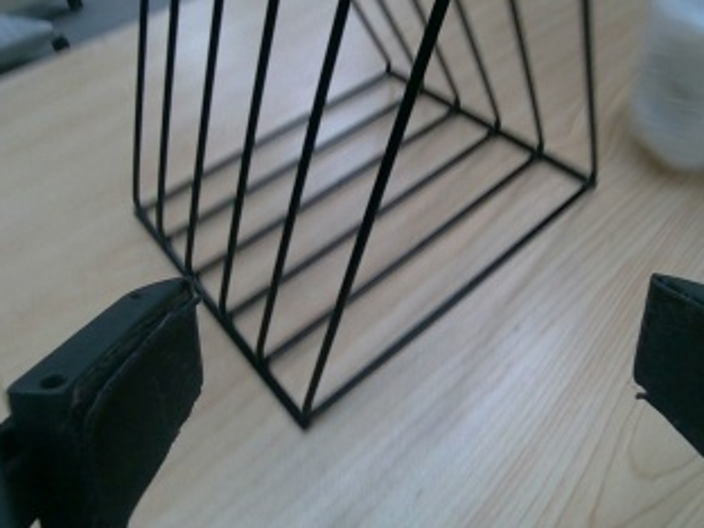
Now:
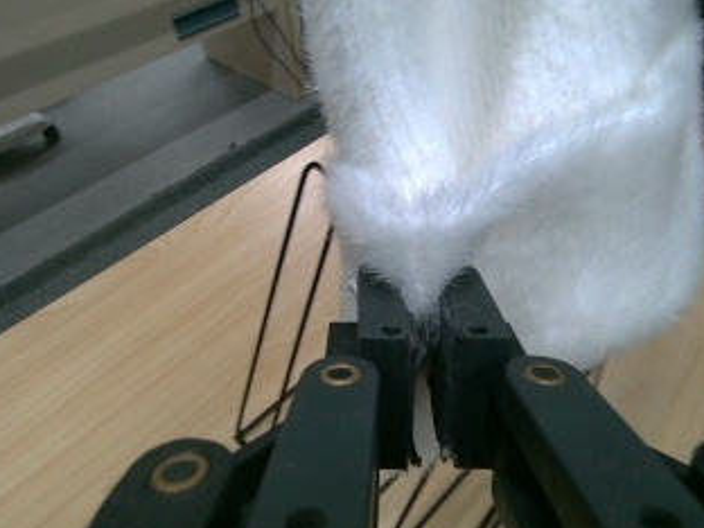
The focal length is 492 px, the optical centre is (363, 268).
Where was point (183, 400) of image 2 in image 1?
[85, 180]
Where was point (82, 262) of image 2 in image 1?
hidden
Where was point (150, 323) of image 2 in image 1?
[65, 112]
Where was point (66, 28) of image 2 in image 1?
out of view
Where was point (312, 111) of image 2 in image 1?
hidden
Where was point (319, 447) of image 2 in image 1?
on the gripper
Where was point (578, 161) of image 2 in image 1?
out of view
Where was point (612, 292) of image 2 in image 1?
out of view
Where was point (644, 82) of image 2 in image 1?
out of view
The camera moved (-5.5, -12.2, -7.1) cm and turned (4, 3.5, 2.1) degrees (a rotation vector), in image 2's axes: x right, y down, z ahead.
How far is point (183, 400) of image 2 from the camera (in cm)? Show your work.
In image 1: (85, 180)
Lens distortion: small
Without the rotation = (85, 180) rotated by (-4, -3.5, -2.1) degrees = (44, 223)
Parallax in y = 223 - 400 = -177 px
Pixels from centre = 223 - 268 = -45 px
Depth = (focal length * move down - pixels from centre * move ahead) / parallax = (492 * (-12.2) - (-45) * (-7.1)) / (-177) = (-6002.4 - 319.5) / (-177) = -6321.9 / (-177) = 35.7 cm
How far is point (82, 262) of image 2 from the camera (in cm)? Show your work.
In image 1: hidden, so can't triangulate
Depth by eye ~ 127.6 cm
